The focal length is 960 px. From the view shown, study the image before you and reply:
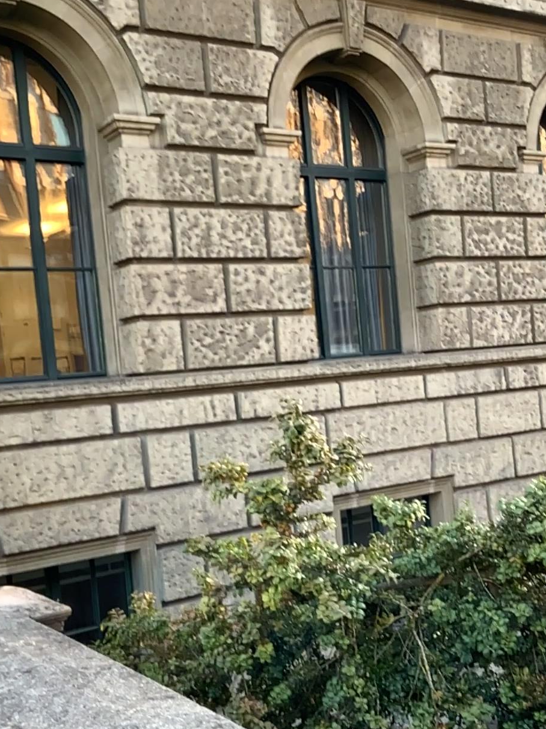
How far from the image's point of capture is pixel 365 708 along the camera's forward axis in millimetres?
2849

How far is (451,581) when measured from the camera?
10.8ft

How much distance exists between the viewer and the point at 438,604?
9.97ft

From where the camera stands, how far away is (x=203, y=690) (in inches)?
119

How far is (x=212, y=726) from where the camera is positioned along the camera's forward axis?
1.66 meters

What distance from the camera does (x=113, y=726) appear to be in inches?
66.7

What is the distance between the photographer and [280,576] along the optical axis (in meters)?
2.63

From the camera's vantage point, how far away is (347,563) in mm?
2742

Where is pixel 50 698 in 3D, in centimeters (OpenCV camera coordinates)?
(-44, 66, 188)

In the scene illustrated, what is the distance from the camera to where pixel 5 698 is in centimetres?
193
